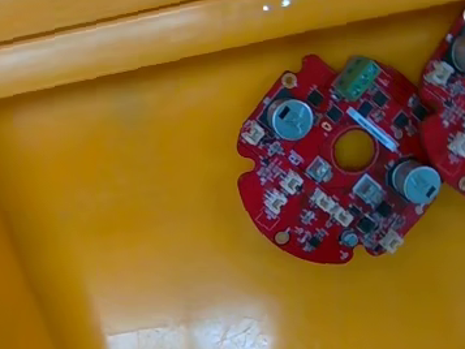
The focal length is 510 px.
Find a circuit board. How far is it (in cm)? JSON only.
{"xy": [301, 198], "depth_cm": 22.8}
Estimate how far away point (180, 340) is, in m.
0.275
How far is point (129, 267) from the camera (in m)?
0.257
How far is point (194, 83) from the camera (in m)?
0.221
